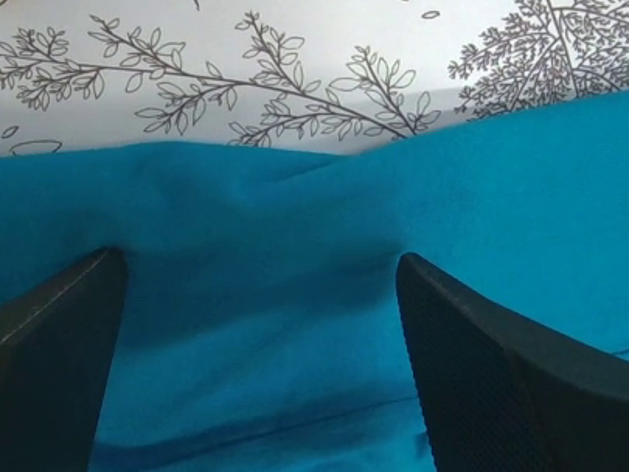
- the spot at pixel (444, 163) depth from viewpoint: 14.9 cm
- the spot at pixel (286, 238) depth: 15.1 cm
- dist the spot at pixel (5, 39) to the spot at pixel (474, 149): 10.9 cm
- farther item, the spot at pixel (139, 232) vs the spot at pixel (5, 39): the spot at pixel (139, 232)
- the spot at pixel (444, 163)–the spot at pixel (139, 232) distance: 7.5 cm
